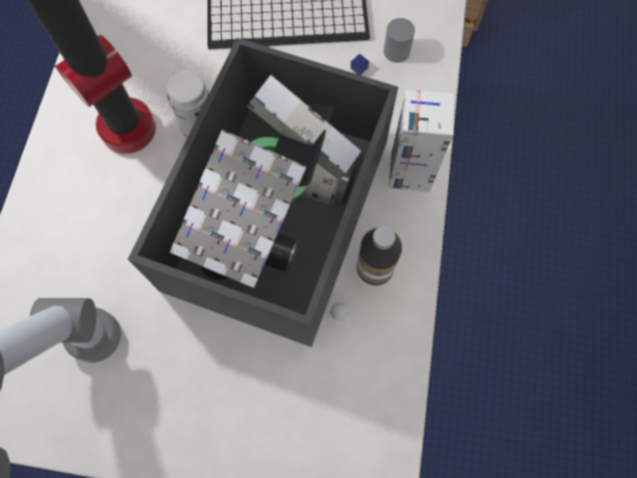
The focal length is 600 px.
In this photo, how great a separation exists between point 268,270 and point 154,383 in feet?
0.80

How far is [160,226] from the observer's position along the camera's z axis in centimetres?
85.4

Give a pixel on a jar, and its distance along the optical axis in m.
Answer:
[186, 98], 0.937 m

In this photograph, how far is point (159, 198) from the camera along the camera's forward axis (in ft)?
2.74

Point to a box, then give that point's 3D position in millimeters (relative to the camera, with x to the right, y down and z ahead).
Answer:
(304,125), at (-21, -167, 890)

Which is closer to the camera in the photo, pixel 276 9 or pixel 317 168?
pixel 317 168

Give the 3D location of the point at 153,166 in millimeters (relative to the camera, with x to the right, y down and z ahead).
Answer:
(-284, -124, 1040)

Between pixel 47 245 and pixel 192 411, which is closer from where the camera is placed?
pixel 192 411

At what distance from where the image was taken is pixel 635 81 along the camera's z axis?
6.921 feet

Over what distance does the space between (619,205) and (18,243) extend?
1.76 m

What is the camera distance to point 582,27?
218.7cm

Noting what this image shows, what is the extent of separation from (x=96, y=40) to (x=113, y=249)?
1.096 ft

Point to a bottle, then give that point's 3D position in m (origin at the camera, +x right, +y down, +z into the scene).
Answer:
(378, 255), at (0.086, 0.023, 0.858)

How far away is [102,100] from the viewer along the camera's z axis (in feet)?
3.03

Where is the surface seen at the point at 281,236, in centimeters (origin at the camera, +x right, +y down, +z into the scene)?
(-5.6, -0.4, 91.2)

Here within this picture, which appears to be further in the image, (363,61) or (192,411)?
(363,61)

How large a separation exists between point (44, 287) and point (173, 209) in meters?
0.27

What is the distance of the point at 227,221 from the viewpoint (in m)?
0.85

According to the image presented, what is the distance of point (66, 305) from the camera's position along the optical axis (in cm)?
80.4

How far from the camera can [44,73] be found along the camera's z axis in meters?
2.13

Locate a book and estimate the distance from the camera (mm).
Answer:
[238, 208], 849 mm
